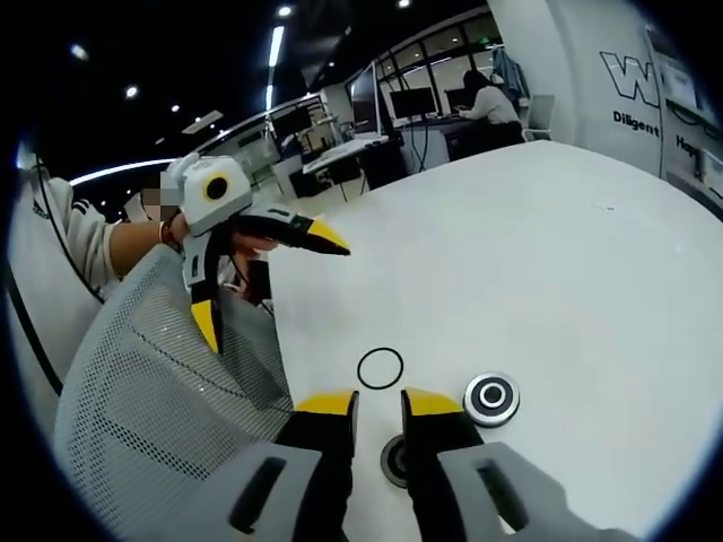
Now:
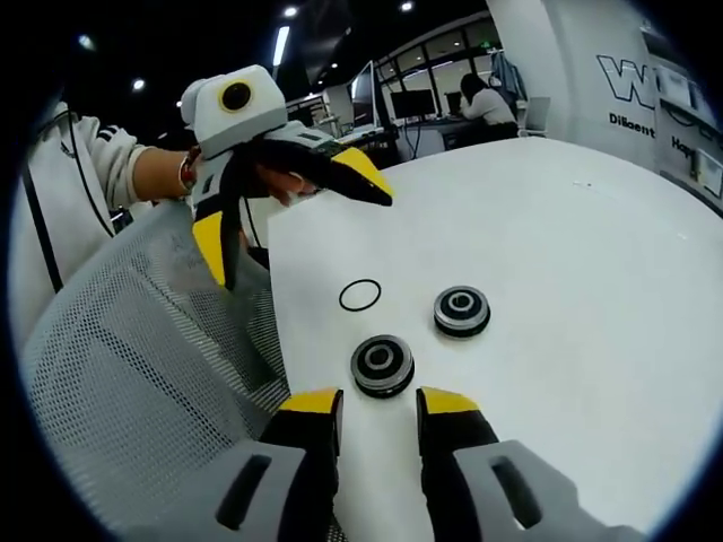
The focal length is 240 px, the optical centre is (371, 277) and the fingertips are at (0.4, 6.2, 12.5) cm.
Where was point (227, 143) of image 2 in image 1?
[209, 225]
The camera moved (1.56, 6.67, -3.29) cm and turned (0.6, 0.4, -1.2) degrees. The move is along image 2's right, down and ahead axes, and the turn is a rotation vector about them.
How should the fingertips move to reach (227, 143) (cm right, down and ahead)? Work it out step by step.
In image 1: (209, 225)
Lens distortion: too large to triangulate
Estimated depth ≈ 14.1 cm
Right of the camera ≈ -11.2 cm
Down from the camera ≈ -10.5 cm
From the fingertips = (right, down, depth) - fingertips = (-11.2, -10.5, 14.1) - (0.4, 6.2, 12.5) = (-11.6, -16.7, 1.6) cm
Between the fingers? no
